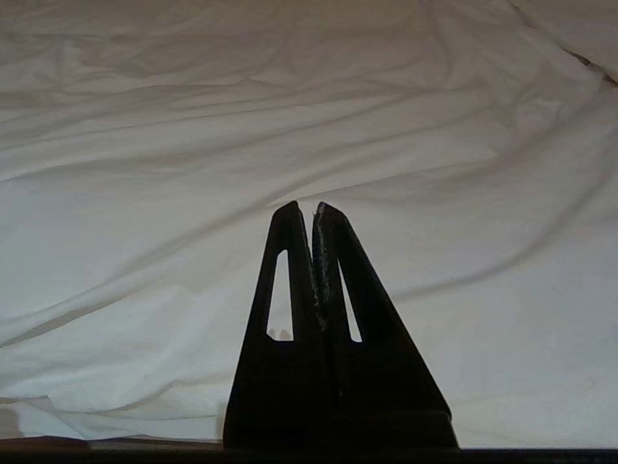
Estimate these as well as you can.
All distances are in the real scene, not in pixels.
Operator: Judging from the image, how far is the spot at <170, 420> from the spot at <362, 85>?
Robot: 48.4cm
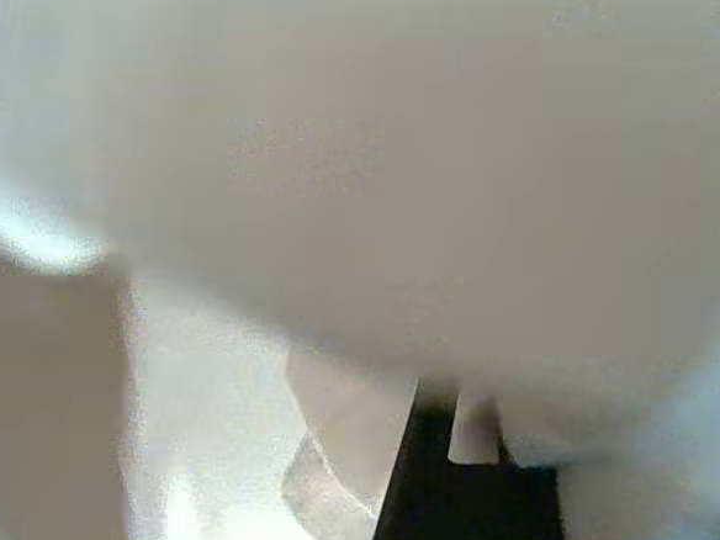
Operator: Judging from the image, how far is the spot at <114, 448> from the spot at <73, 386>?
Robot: 2.0cm
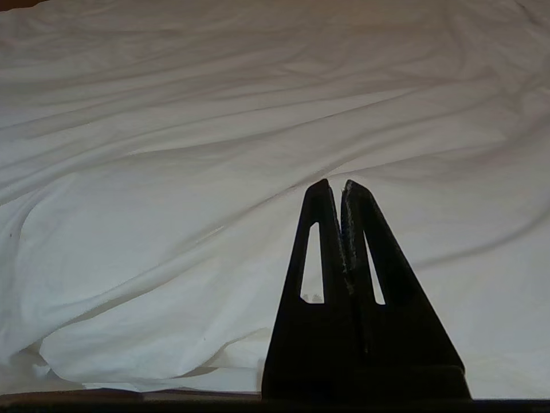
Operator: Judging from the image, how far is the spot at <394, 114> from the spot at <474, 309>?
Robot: 24.9cm
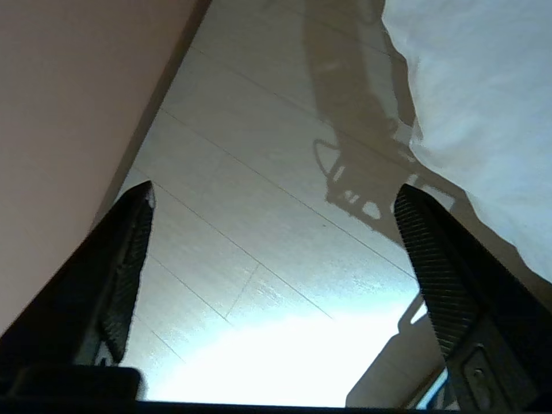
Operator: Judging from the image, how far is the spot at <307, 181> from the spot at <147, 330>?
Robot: 75.1cm
